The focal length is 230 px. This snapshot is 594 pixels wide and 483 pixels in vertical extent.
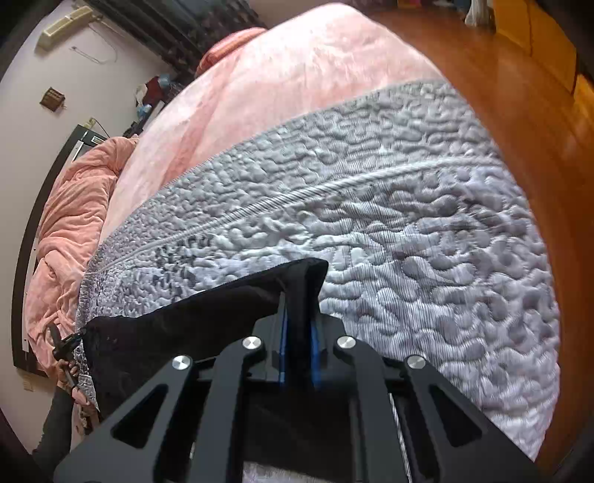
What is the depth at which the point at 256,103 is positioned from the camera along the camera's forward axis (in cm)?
40.7

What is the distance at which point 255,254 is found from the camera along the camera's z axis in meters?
0.260

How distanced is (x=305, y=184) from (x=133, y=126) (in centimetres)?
224.7

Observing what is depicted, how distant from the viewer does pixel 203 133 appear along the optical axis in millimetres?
487

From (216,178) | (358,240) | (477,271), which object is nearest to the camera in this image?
(477,271)

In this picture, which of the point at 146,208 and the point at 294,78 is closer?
the point at 294,78

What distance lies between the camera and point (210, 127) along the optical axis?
476 millimetres

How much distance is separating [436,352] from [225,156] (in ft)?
1.364

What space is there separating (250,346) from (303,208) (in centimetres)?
18.7

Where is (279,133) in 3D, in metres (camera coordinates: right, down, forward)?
(-0.029, -0.169, 0.320)

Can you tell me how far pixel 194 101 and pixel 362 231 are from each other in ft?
2.829

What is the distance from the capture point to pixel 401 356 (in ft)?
0.509

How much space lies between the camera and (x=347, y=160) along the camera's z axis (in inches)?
9.51

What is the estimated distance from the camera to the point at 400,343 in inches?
6.28

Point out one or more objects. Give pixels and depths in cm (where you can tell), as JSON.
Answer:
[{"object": "pink blanket", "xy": [267, 93], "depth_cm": 40.2}, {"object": "grey quilted cover", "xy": [408, 230], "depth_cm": 18.6}, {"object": "pants", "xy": [178, 327]}, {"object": "wooden floor", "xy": [520, 104]}]

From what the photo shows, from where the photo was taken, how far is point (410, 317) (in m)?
0.163

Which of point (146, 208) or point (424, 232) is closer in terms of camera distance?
point (424, 232)

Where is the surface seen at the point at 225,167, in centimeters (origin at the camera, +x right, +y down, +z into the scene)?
(-12.4, -13.1, 36.0)
